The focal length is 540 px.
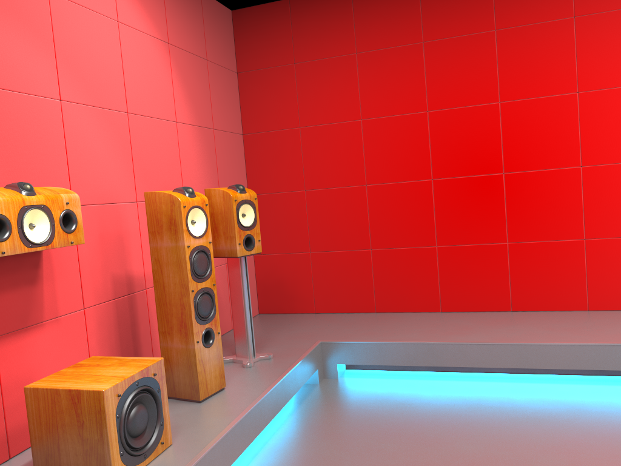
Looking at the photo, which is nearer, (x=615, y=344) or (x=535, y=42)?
(x=615, y=344)

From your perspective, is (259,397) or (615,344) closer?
(259,397)

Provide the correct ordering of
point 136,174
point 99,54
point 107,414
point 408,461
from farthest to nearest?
point 136,174
point 99,54
point 408,461
point 107,414

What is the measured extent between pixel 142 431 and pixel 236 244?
1.27 m

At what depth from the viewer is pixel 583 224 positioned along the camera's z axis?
12.1 feet

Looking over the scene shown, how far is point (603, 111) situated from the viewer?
3.60 meters

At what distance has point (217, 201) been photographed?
3.12 meters

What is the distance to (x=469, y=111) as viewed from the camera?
12.7ft

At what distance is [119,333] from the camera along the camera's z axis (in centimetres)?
284

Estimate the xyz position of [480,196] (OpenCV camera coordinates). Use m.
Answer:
(1.23, -0.26, 3.89)

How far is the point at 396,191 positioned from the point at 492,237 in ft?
2.53

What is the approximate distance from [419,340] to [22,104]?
2.51 metres

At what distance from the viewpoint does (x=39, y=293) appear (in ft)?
7.72

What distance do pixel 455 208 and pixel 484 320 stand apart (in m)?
0.83

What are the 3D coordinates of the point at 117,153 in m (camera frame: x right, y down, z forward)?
(-1.04, -0.43, 2.90)

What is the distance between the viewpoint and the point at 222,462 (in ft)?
7.24

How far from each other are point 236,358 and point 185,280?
0.86 meters

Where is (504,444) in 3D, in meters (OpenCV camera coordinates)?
(0.89, 0.97, 2.47)

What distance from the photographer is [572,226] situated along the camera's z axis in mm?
3723

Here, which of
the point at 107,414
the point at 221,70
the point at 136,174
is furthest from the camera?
the point at 221,70

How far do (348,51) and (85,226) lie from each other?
242 centimetres

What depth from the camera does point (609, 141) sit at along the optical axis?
3604mm

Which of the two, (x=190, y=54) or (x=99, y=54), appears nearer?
(x=99, y=54)
